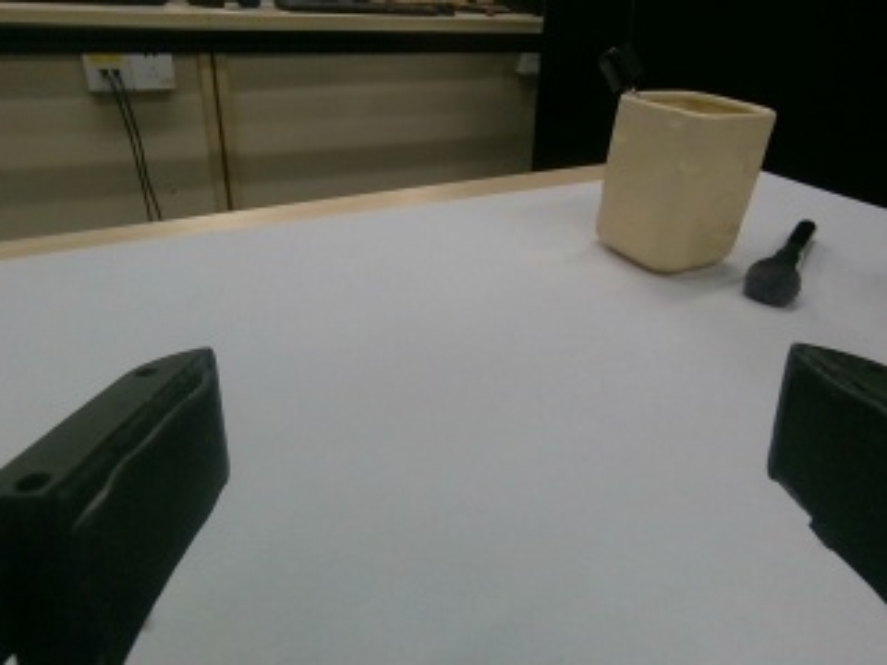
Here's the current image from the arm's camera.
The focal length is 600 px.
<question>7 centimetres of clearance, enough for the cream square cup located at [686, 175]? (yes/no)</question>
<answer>no</answer>
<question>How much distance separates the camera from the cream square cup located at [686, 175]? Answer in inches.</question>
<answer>14.9 inches</answer>
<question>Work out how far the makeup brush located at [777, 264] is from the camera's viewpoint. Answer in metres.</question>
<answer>0.388 metres</answer>
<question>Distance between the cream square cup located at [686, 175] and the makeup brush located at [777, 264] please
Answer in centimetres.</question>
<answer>8.4 centimetres</answer>
